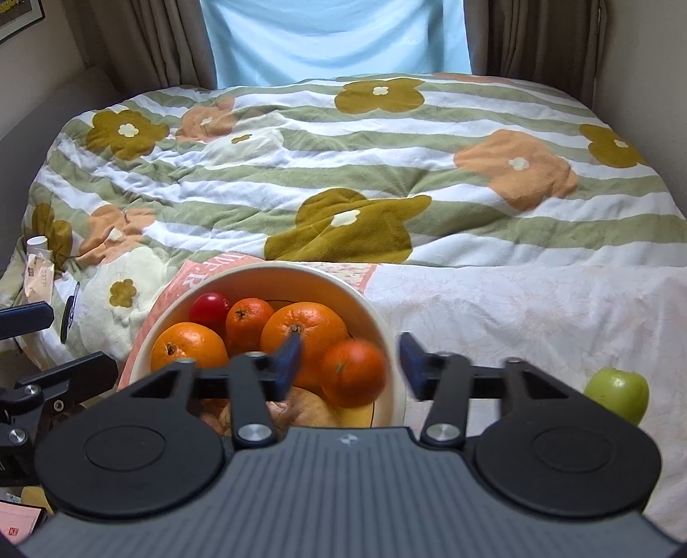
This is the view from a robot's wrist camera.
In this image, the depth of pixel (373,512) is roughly 1.5 inches.
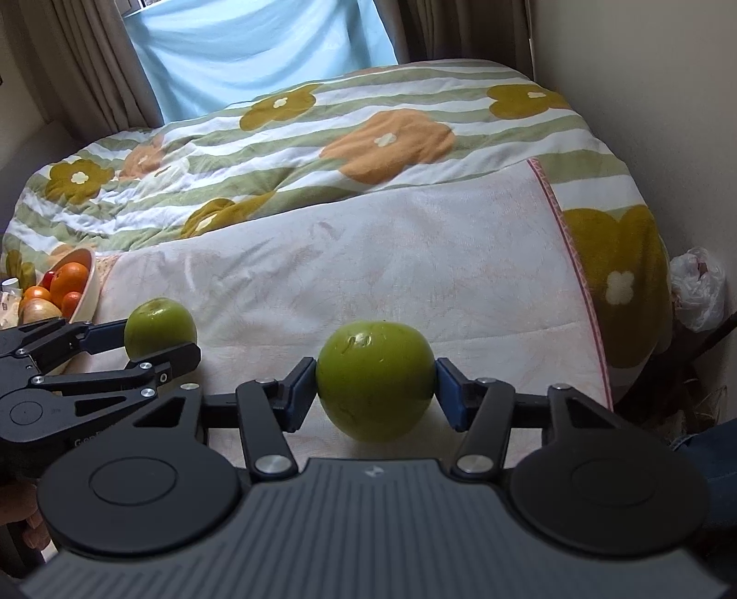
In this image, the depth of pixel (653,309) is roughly 14.7 inches.
